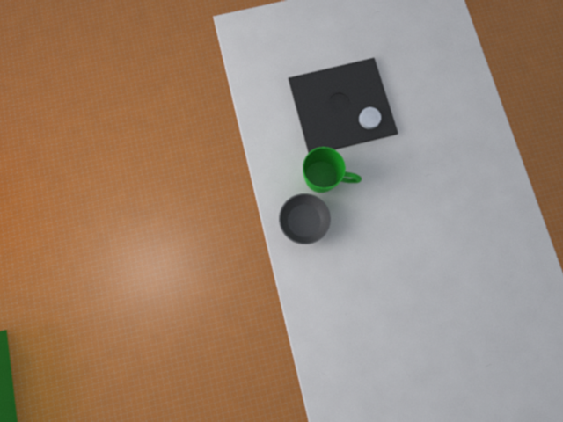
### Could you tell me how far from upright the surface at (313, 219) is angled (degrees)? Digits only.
90

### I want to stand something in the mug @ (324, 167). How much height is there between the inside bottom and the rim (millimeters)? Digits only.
65

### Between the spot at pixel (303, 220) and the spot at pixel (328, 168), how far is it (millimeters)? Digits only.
118

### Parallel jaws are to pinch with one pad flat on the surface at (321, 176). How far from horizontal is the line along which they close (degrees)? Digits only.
90

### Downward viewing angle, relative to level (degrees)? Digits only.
81

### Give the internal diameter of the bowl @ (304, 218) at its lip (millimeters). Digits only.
93

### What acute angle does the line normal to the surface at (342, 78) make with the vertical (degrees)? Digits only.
0

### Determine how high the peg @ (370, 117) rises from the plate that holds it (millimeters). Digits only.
11

